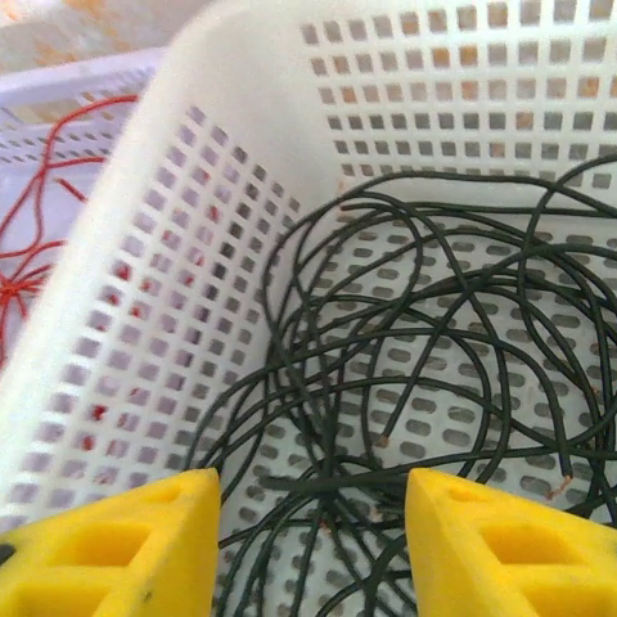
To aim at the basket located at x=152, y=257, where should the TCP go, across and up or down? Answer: 0.063 metres to the left, 0.003 metres up
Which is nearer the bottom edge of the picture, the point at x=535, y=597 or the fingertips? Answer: the point at x=535, y=597
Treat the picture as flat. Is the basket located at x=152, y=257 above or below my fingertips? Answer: above
